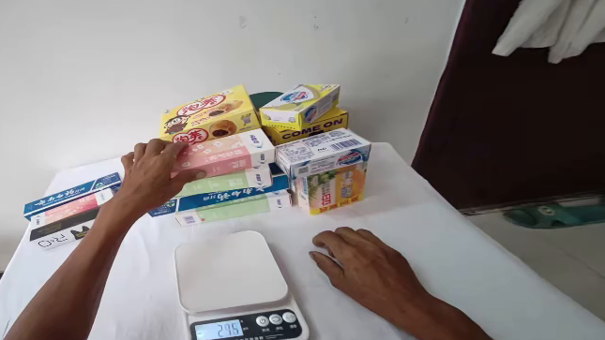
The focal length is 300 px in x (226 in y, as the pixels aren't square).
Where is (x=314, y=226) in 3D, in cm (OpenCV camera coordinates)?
(1.8, 11.0, 49.1)

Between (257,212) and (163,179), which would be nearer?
(163,179)

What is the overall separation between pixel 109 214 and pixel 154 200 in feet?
0.19

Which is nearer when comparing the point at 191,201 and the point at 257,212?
the point at 191,201

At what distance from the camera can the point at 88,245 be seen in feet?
0.81

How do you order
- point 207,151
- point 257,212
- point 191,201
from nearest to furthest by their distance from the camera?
point 207,151 → point 191,201 → point 257,212

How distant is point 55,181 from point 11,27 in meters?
0.47

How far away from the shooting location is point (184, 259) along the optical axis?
1.262 feet

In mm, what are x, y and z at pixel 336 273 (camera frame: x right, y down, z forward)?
(39, 162, 396)

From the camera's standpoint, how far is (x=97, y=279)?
9.54 inches

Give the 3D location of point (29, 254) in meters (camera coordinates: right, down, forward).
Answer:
(-0.469, 0.201, 0.397)

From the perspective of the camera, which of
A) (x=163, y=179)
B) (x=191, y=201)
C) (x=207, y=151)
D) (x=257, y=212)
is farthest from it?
(x=257, y=212)

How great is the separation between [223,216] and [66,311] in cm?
30.5

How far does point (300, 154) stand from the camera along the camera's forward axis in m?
0.42

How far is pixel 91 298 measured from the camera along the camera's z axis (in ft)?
0.76

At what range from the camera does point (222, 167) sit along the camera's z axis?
1.358ft

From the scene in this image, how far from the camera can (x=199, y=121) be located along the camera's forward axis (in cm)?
44.7

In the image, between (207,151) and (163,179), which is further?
(207,151)

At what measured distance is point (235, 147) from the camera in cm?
42.1

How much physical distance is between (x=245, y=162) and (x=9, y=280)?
502 millimetres

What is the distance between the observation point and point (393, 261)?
384 millimetres

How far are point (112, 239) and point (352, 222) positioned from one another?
0.34 meters

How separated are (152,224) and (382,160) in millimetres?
408
